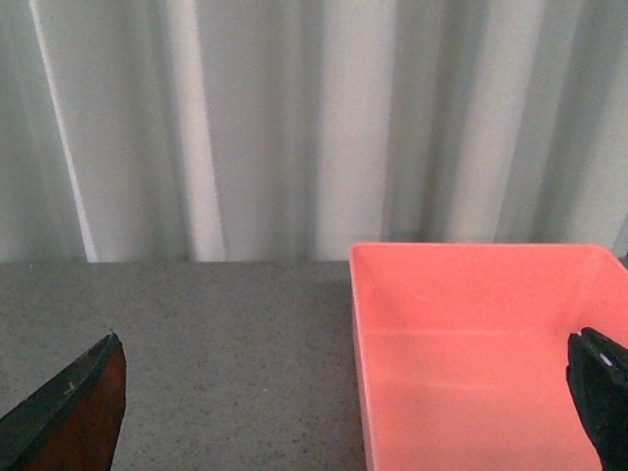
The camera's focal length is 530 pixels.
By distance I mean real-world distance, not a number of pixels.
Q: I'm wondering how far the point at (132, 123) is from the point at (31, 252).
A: A string stretched from the point at (31, 252) to the point at (132, 123) would measure 234 mm.
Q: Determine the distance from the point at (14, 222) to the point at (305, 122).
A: The Euclidean distance from the point at (14, 222) to the point at (305, 122) measures 383 mm.
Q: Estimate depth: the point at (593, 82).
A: The camera is separated from the point at (593, 82) by 587 mm.
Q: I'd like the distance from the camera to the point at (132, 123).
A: The image puts the point at (132, 123) at a depth of 594 mm.
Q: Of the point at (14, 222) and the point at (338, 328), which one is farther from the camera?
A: Of the pair the point at (338, 328) and the point at (14, 222), the one farther out is the point at (14, 222).
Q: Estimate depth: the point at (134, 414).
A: The z-distance from the camera to the point at (134, 414) is 451 mm.
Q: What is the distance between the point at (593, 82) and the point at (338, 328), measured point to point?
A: The direct distance between the point at (593, 82) and the point at (338, 328) works out to 387 mm.
